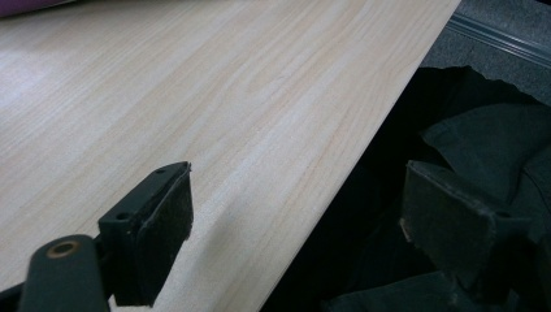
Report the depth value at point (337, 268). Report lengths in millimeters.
230 millimeters.
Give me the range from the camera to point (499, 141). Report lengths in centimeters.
27.9 centimeters.
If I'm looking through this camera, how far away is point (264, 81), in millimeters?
155 millimeters.
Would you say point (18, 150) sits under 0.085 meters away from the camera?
No.
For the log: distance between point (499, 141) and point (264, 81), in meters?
0.262 meters.
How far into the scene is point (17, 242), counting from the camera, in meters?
0.117 meters.
